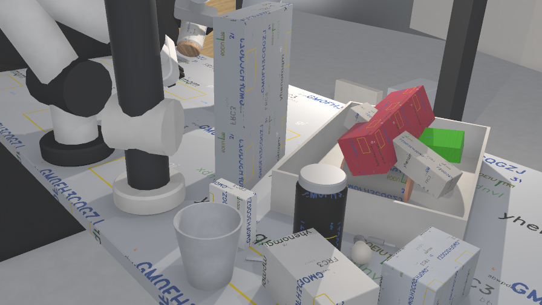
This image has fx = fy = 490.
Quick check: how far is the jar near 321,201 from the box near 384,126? 22.2 cm.
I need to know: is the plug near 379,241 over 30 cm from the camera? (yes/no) Yes.
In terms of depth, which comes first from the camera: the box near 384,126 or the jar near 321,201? The jar.
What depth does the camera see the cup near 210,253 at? 59.7 cm.
